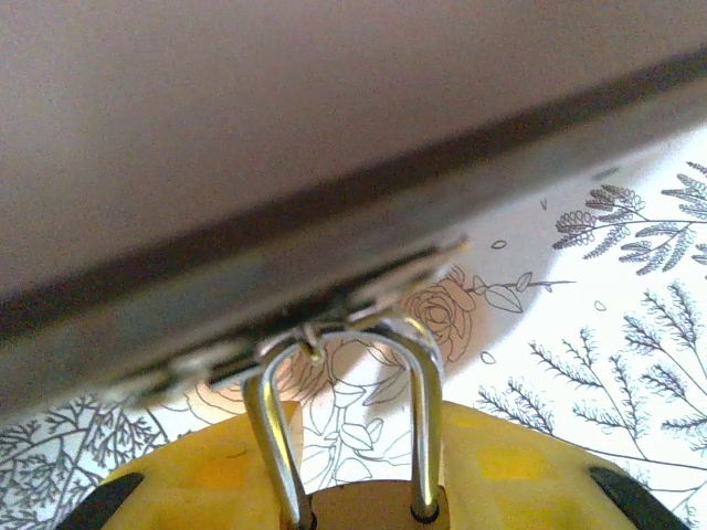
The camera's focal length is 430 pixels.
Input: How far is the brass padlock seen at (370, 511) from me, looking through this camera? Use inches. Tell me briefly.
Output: 3.1 inches.
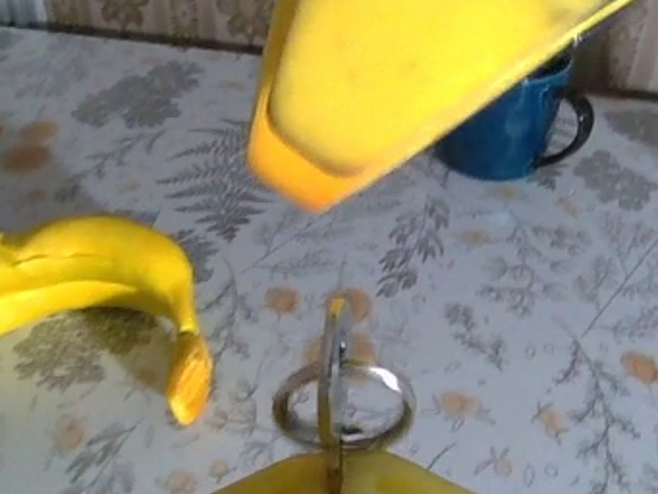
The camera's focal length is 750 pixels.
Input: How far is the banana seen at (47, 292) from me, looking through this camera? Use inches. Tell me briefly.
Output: 15.9 inches.
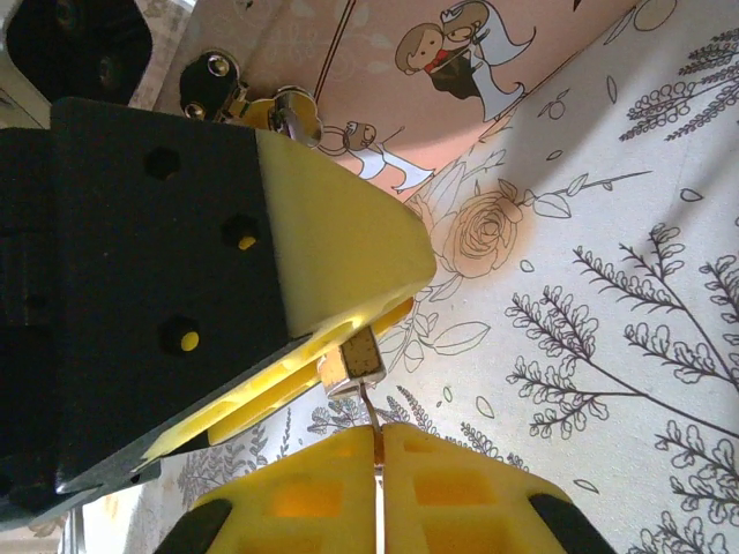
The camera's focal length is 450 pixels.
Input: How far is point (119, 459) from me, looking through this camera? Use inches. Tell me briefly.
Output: 2.5 inches.
